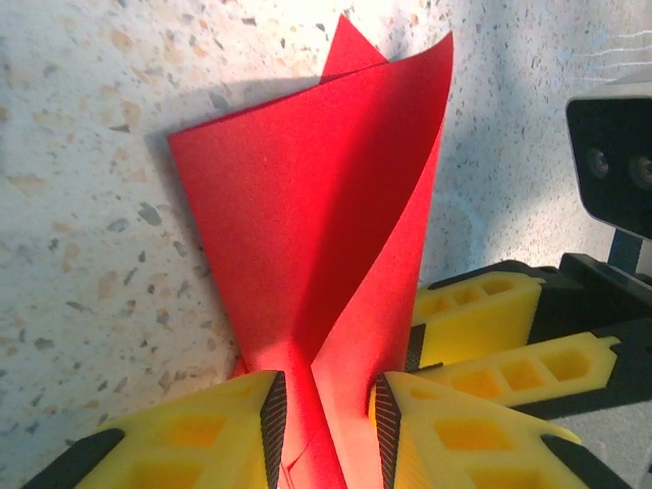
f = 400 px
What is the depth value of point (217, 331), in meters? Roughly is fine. About 0.09 meters from the camera.
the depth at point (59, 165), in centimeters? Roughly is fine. Estimated at 6 centimeters.
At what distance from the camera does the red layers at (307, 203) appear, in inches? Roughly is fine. That's 4 inches.
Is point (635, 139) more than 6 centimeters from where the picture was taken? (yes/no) yes
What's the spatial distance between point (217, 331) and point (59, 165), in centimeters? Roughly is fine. 5 centimeters
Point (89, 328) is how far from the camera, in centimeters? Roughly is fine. About 7 centimeters from the camera.
